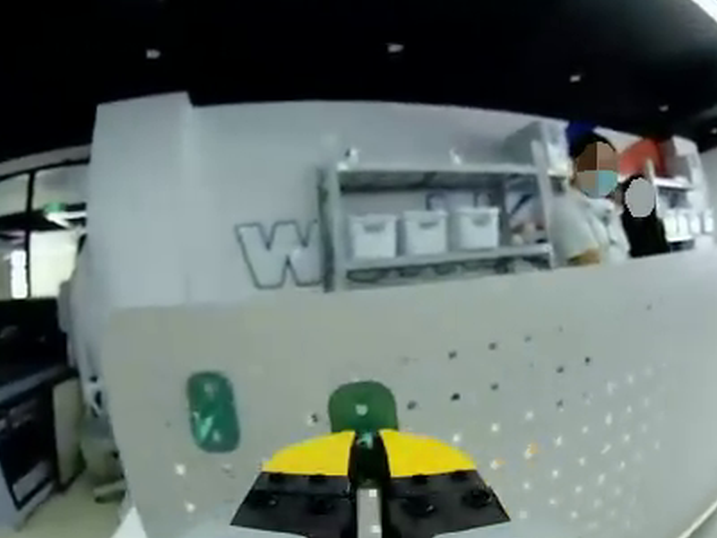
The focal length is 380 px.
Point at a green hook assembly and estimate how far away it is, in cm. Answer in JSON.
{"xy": [362, 407], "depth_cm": 12.4}
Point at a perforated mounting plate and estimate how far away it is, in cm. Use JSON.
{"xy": [570, 372], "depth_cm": 21.3}
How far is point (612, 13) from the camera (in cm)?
186.8
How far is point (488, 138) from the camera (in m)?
3.060
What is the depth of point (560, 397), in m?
0.210
